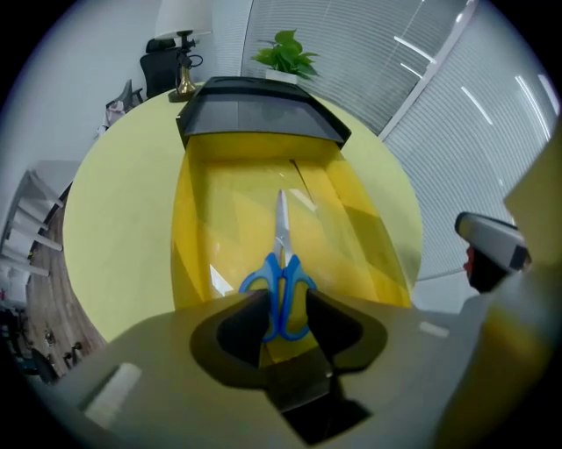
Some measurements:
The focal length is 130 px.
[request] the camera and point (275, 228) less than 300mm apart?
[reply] Yes.
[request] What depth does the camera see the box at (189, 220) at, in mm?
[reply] 104mm.
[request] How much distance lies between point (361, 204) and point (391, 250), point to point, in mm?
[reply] 65mm.
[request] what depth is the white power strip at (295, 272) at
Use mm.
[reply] Not visible.
